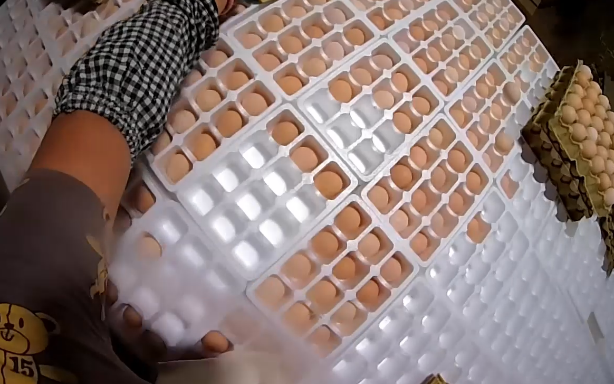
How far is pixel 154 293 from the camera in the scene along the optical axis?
0.469 m

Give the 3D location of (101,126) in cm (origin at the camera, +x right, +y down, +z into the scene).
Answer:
(-14.1, -4.1, 18.5)

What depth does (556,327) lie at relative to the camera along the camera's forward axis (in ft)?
1.884

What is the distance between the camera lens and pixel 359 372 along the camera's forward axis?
49.1cm

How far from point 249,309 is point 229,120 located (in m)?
0.313

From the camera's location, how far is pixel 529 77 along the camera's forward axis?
25.29 inches

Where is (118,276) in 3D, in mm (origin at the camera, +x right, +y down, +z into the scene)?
(-306, 143, 451)

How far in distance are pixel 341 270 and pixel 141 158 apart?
385 mm

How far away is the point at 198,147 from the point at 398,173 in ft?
1.138

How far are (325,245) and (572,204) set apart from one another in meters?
0.613

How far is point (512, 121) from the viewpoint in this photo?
60.6 cm

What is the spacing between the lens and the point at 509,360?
0.540 m

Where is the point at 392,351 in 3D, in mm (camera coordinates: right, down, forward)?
(147, 285, 510)

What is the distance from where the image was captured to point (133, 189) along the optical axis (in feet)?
1.554

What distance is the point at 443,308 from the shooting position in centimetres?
52.6

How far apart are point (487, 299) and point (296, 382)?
0.391m

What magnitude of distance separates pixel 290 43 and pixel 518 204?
0.575 metres

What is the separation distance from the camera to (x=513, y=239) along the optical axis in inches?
22.59
